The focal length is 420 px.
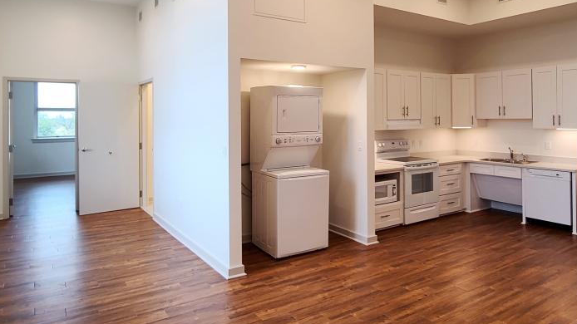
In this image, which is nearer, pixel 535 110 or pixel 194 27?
pixel 194 27

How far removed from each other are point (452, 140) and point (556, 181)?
1.95 m

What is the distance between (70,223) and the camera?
239 inches

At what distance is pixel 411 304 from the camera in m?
3.24

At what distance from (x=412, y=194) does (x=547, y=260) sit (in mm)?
1801

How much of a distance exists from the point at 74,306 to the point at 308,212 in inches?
86.8

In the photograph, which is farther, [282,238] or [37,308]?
[282,238]

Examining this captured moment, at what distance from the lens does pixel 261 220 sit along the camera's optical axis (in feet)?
15.0

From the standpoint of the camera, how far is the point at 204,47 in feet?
13.7

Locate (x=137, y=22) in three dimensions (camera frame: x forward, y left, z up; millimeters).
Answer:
(6736, 2415, 2265)

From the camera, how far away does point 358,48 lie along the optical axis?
15.1 ft

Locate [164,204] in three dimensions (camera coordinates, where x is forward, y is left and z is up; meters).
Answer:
(5.76, 1.67, -0.57)

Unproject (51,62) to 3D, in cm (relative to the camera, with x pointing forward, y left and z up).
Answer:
(626, 348, 147)

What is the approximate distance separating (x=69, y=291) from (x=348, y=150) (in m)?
3.11

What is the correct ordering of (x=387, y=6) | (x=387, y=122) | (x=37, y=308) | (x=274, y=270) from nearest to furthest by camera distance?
(x=37, y=308), (x=274, y=270), (x=387, y=6), (x=387, y=122)

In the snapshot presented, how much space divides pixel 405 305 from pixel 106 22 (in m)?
6.02

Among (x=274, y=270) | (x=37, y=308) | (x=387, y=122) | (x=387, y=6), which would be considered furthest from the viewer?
(x=387, y=122)

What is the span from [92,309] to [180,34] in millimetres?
3021

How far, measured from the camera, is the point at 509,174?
5691mm

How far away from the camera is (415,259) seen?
425cm

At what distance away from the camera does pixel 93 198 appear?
21.7 feet

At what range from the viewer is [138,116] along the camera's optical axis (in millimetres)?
6867

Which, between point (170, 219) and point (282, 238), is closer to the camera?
point (282, 238)
